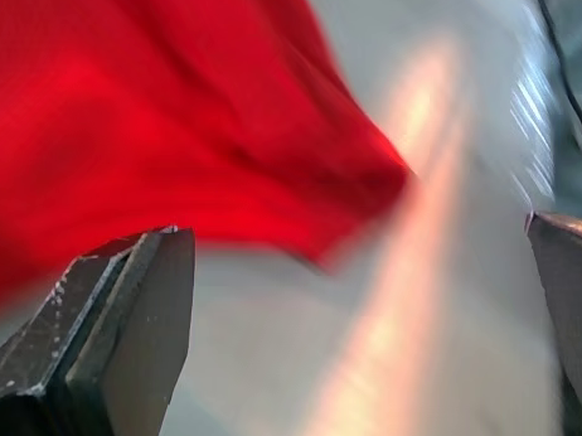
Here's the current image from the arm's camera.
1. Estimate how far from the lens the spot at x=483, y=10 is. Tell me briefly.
Around 33.1cm.
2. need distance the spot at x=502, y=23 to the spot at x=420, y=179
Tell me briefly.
Approximately 19.7cm.
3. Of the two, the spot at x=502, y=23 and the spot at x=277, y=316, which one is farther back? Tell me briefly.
The farther one is the spot at x=502, y=23.
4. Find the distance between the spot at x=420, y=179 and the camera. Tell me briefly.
Roughly 20.6cm from the viewpoint.
